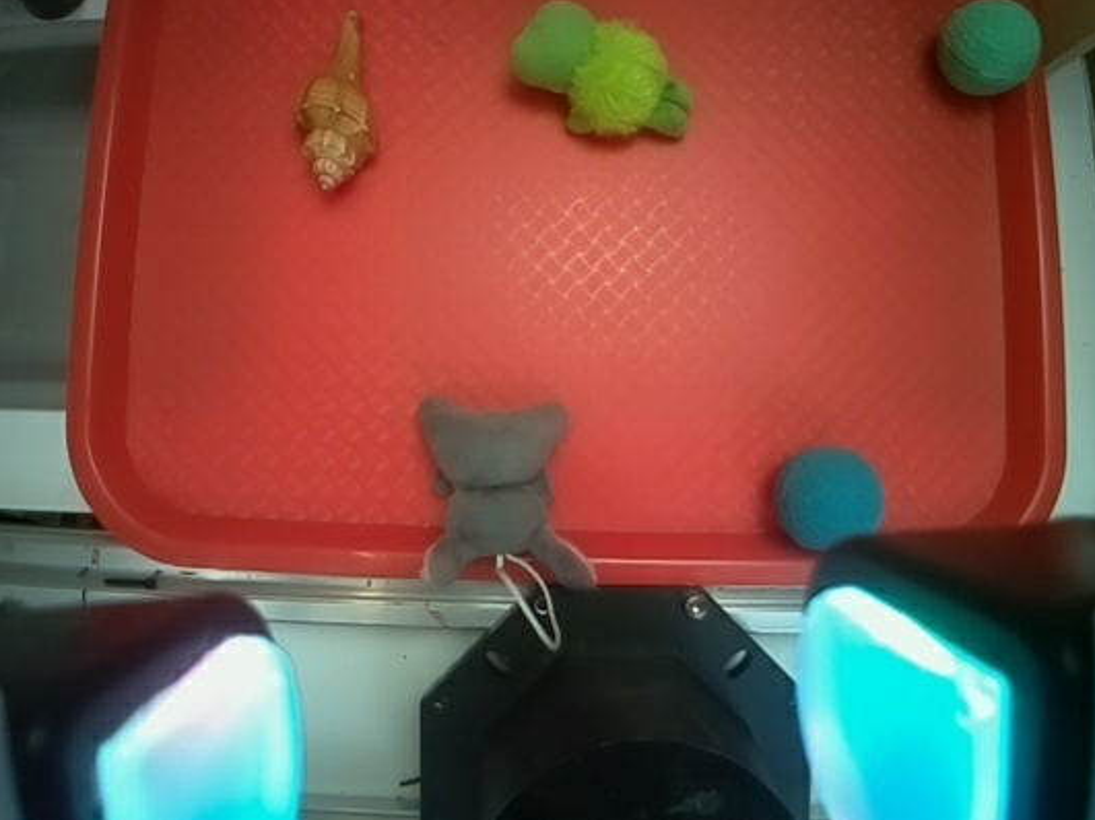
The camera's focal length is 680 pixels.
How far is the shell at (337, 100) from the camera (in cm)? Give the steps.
Actual size: about 2.7 cm
Edges: (298, 106), (367, 97)
Apparent size = sqrt((367 - 298)^2 + (106 - 97)^2) = 70 px
Depth = focal length * actual size / apparent size = 680 * 2.7 / 70 = 26.2 cm
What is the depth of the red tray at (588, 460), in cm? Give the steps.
Actual size: about 41.4 cm
Edges: (84, 215), (1055, 235)
Apparent size = sqrt((1055 - 84)^2 + (235 - 215)^2) = 971 px
Depth = focal length * actual size / apparent size = 680 * 41.4 / 971 = 29.0 cm
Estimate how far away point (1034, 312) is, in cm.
28.6
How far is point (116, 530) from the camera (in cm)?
26.4
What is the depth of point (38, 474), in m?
0.282
